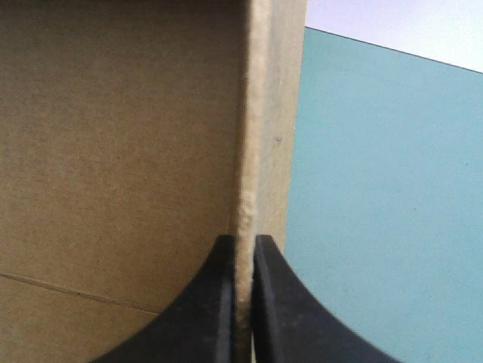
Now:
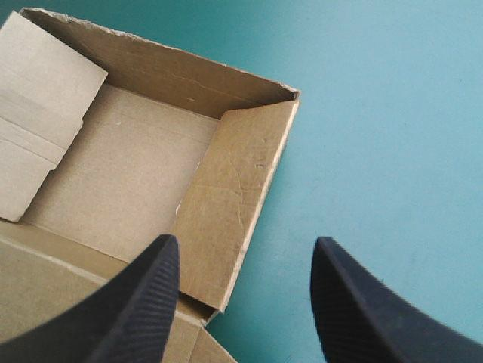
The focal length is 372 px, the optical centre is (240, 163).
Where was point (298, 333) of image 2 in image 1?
out of view
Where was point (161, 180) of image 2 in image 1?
hidden
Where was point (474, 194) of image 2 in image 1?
out of view
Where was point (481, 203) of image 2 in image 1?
out of view
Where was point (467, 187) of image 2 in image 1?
out of view
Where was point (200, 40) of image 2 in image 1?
hidden
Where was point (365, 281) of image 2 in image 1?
on the gripper
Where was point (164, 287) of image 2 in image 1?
on the gripper
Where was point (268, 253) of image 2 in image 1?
hidden
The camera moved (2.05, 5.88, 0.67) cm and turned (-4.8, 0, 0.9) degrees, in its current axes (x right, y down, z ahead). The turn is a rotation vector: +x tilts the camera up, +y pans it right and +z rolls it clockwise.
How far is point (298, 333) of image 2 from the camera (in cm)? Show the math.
Match in image 1: out of view, so can't triangulate
Estimated depth ≈ 34.4 cm
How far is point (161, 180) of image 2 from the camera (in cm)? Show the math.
Match in image 1: hidden, so can't triangulate
Estimated depth ≈ 40.0 cm
